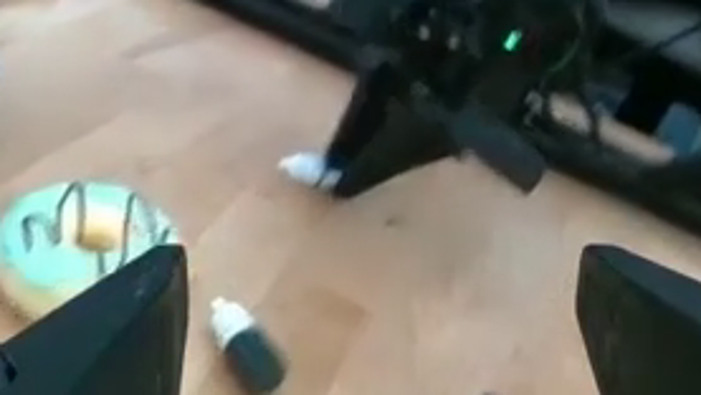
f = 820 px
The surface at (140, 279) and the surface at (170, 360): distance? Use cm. 1.1
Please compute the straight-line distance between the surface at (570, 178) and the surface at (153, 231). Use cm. 39.7
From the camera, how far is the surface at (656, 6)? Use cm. 102.1
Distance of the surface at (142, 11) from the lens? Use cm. 63.6
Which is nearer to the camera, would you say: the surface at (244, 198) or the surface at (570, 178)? surface at (244, 198)
